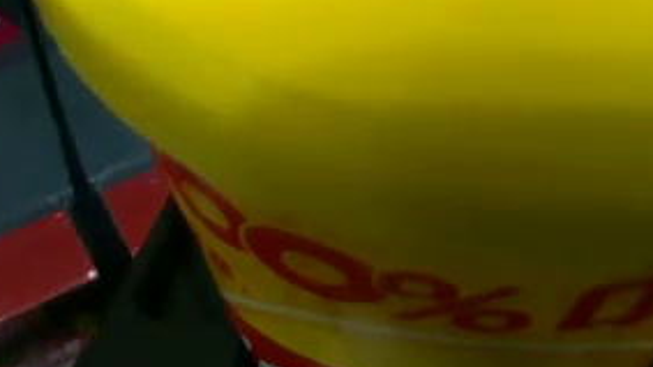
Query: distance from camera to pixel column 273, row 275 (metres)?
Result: 0.059 m
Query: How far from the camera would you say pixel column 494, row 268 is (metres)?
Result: 0.049 m
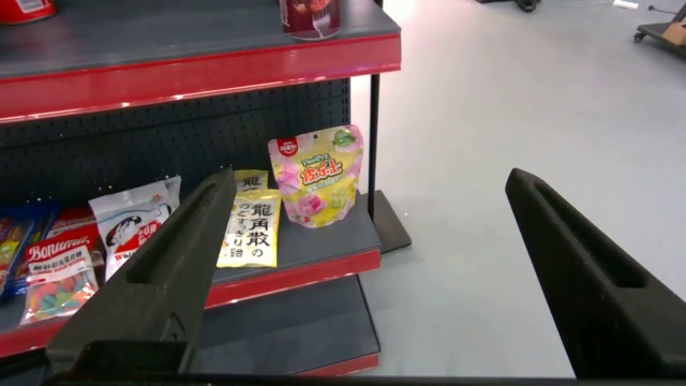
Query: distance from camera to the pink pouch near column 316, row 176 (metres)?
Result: 0.663 m
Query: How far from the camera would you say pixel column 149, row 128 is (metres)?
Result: 0.717 m
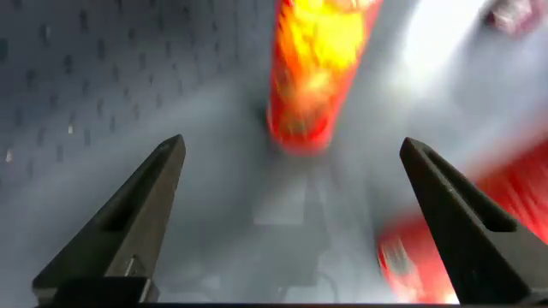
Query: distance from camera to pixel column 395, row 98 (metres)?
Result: 0.317 m
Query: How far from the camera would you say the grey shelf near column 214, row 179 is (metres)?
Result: 0.261 m
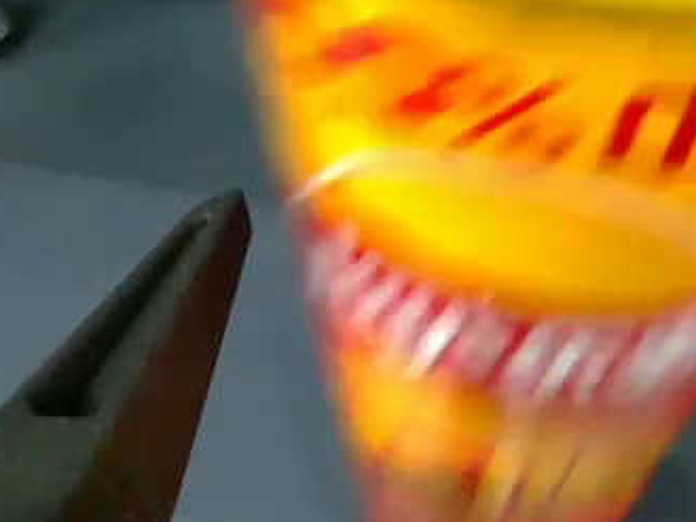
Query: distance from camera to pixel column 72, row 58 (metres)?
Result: 0.399 m
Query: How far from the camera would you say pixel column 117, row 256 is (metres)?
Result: 0.301 m
